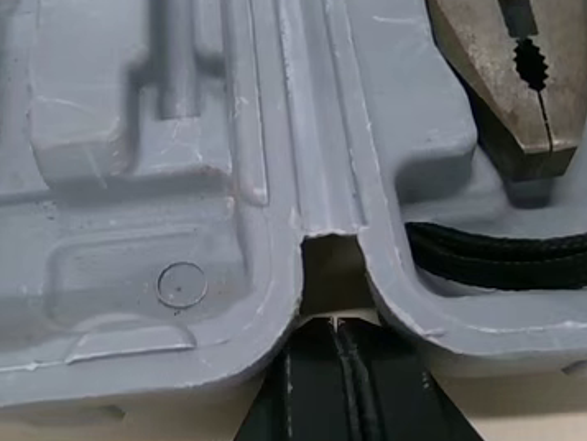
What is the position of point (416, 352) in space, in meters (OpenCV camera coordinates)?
(0.016, 0.017, 0.082)

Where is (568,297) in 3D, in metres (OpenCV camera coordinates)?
(0.037, 0.010, 0.084)

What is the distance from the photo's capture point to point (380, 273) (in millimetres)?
83

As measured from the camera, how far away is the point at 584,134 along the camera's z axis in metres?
0.107

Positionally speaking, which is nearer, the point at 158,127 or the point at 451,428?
the point at 451,428

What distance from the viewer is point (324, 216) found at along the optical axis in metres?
0.089

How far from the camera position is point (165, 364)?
0.078 metres

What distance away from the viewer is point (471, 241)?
90 mm

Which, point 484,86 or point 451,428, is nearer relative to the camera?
point 451,428

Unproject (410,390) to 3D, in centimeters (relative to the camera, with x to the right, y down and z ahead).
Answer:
(1.4, 2.0, 7.5)

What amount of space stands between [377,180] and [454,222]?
0.016 metres

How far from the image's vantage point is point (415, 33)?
109 millimetres

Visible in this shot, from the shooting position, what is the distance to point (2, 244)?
0.101 m

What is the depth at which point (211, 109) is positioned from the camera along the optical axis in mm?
108

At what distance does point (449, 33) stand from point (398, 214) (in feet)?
0.119

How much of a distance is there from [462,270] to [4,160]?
7.7 centimetres

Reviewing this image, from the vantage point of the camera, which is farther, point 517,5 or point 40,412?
point 517,5

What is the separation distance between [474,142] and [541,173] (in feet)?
0.039

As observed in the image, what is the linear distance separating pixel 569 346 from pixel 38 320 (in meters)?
0.076

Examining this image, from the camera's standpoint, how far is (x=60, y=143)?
0.100m
